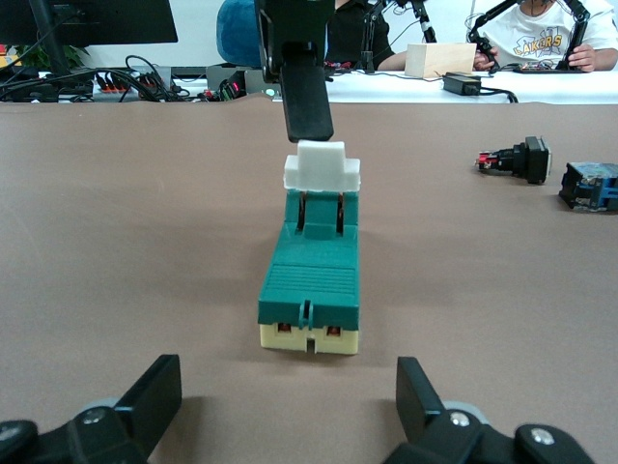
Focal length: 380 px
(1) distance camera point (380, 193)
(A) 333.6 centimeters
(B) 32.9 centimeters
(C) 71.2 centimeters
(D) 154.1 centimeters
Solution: B
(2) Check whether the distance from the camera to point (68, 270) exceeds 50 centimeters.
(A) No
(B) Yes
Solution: A
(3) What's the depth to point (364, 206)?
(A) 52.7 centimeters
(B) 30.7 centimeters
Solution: B
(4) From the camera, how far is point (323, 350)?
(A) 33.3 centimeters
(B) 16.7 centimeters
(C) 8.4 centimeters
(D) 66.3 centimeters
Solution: B
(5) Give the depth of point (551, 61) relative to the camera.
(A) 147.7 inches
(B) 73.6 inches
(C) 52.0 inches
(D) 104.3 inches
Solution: C
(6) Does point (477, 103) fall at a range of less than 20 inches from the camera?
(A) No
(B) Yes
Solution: A
